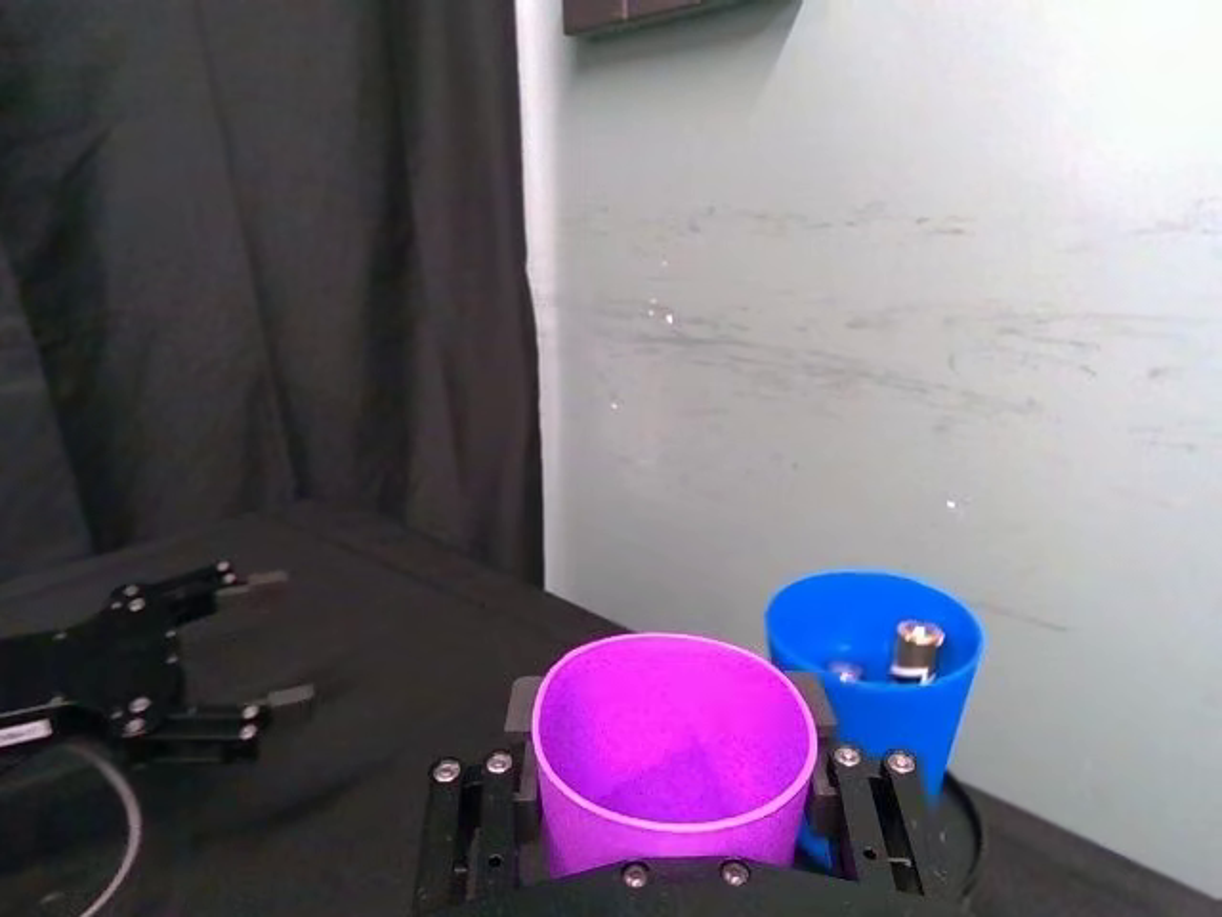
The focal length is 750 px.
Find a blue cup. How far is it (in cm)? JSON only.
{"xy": [837, 616], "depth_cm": 25.8}
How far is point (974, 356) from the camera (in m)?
0.628
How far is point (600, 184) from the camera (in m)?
0.847
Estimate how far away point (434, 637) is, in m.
0.561
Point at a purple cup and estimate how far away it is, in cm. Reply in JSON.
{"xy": [676, 749], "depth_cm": 16.5}
